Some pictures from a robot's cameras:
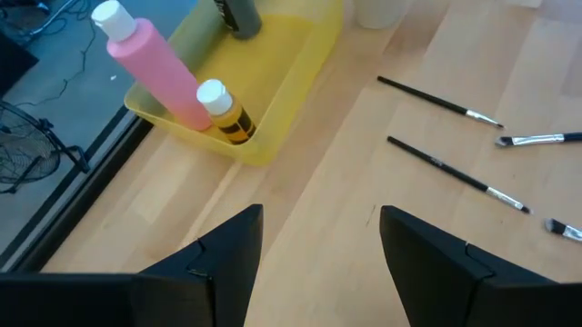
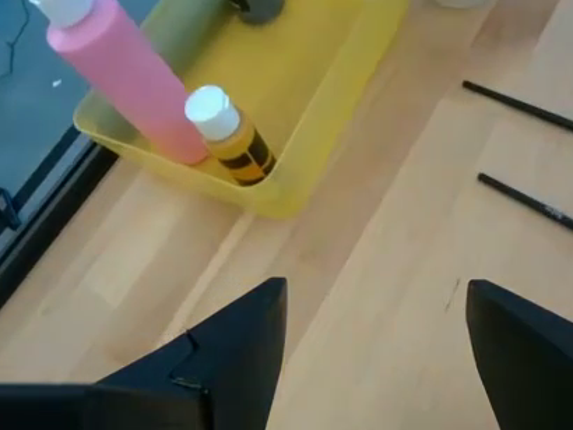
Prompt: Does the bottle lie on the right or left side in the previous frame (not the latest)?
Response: left

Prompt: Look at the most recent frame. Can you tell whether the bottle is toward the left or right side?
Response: left

